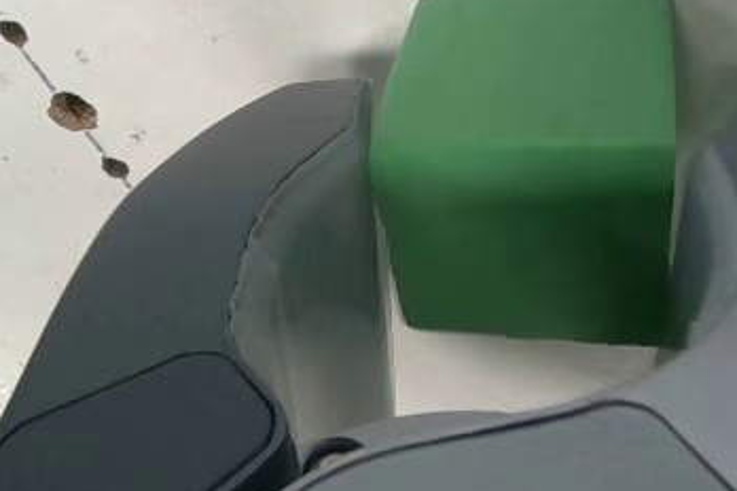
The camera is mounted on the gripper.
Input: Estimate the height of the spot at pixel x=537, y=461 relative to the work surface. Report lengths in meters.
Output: 0.088 m.
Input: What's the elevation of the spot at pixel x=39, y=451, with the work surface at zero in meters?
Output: 0.092 m.
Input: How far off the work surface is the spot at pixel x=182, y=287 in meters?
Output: 0.072 m.
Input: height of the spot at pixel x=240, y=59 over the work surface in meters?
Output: 0.000 m.
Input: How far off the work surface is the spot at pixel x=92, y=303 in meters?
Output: 0.076 m.
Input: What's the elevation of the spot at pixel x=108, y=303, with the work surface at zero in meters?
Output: 0.075 m.
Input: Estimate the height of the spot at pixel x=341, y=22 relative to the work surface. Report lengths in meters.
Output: 0.000 m.
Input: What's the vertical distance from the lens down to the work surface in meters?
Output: 0.120 m.
